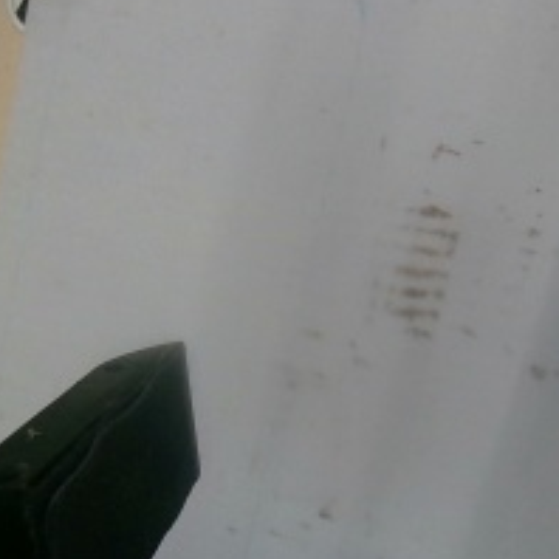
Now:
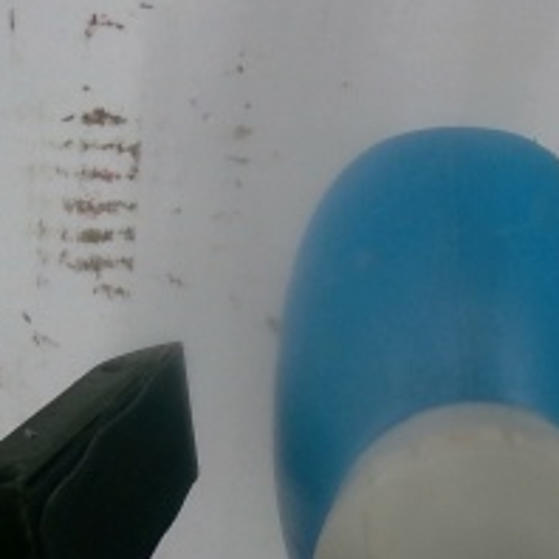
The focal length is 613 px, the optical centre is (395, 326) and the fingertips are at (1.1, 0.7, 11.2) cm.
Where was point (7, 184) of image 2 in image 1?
[357, 249]
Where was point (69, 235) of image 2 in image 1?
[395, 290]
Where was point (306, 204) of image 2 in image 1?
out of view
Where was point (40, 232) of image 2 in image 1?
[375, 286]
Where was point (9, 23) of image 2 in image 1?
[381, 144]
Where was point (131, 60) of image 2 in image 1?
[461, 176]
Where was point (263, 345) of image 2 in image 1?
[527, 386]
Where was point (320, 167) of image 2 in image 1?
out of view
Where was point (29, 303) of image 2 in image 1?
[356, 334]
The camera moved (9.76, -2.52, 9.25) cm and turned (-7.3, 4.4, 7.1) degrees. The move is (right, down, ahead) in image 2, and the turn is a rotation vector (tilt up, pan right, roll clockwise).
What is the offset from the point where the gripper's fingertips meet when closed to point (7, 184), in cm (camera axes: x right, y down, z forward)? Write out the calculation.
In image 1: (357, 249)
Lens distortion: small
Without the rotation = (357, 249) rotated by (7.3, -4.4, -7.1) degrees = (293, 176)
Disparity in x = 293 − 7 = 286 px
Pixels from centre = 293 − 395 = -102 px
Depth = (focal length × move right − pixels from centre × move ahead) ÷ disparity = (613 × 9.76 − (-102) × 9.25) ÷ 286 = (5982.88 − (-943.5)) ÷ 286 = 6926.38 ÷ 286 = 24.2 cm
Right of the camera ≈ -15.5 cm
Down from the camera ≈ -5.7 cm
Offset = (right, down, depth) − fingertips = (-15.5, -5.7, 24.2) − (1.1, 0.7, 11.2) = (-16.6, -6.4, 13.0) cm
Would the fingertips close on that exact spot? no
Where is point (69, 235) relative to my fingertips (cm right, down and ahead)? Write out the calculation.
In image 1: (395, 290)
Lens distortion: small
Without the rotation = (395, 290) rotated by (7.3, -4.4, -7.1) degrees = (338, 214)
Disparity in x = 338 − 69 = 269 px
Pixels from centre = 338 − 395 = -57 px
Depth = (focal length × move right − pixels from centre × move ahead) ÷ disparity = (613 × 9.76 − (-57) × 9.25) ÷ 269 = (5982.88 − (-527.25)) ÷ 269 = 6510.13 ÷ 269 = 24.2 cm
Right of the camera = (x − centre x) × depth ÷ focal length = (69 − 395) × 24.2 ÷ 613 = -12.9 cm
Down from the camera = (y − centre y) × depth ÷ focal length = (235 − 326) × 24.2 ÷ 613 = -3.6 cm
Offset = (right, down, depth) − fingertips = (-12.9, -3.6, 24.2) − (1.1, 0.7, 11.2) = (-14.0, -4.3, 13.0) cm
Would the fingertips close on that exact spot? no
